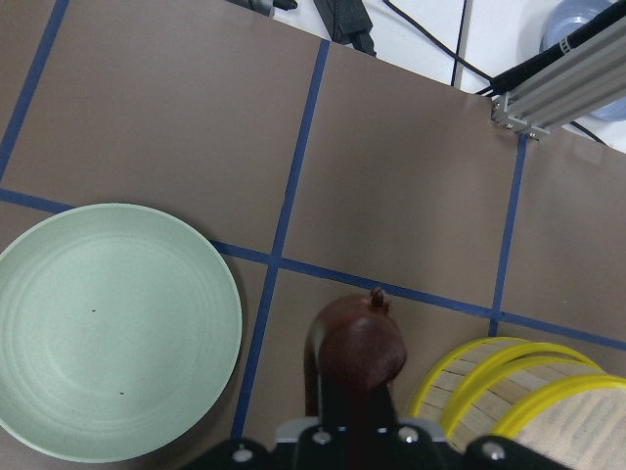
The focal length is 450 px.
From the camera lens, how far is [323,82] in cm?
46.4

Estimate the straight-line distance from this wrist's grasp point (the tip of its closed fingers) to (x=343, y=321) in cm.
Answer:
3.0

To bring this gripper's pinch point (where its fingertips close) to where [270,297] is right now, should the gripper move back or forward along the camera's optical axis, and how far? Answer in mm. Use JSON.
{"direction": "forward", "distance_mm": 259}

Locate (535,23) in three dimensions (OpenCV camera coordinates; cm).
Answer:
(31.5, -30.5, 65.1)

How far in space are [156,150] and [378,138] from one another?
0.722 feet

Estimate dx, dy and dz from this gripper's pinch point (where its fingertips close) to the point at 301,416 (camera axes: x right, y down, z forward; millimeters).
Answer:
(-26, 111, 259)

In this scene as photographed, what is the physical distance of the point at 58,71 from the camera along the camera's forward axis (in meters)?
0.39

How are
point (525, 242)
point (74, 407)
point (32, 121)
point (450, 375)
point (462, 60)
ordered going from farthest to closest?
point (462, 60) → point (525, 242) → point (450, 375) → point (32, 121) → point (74, 407)

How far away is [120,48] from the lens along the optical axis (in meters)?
0.41

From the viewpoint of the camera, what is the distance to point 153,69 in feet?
1.37

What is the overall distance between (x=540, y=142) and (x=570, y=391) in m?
0.30

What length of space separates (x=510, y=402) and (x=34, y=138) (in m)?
0.44

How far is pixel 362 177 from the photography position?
0.46 meters

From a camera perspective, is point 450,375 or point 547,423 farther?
point 450,375

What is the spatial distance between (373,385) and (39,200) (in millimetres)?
349

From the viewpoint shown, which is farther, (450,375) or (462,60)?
(462,60)

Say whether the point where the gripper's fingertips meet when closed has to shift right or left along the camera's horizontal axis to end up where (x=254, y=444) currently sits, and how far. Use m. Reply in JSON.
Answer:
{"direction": "left", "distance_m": 0.027}

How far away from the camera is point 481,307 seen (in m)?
0.48

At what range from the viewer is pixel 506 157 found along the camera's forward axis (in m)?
0.51

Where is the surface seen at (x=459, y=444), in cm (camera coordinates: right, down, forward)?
(11.2, 16.6, 35.6)

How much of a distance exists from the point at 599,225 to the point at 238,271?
1.411 ft

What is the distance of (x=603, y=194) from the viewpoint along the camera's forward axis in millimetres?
548

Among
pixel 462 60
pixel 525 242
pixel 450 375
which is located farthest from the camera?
pixel 462 60

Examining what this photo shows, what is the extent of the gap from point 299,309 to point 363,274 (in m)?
0.07

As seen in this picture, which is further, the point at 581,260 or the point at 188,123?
the point at 581,260

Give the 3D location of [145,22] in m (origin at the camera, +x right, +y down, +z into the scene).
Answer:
(-0.161, -0.198, 0.422)

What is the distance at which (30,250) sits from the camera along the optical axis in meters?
0.35
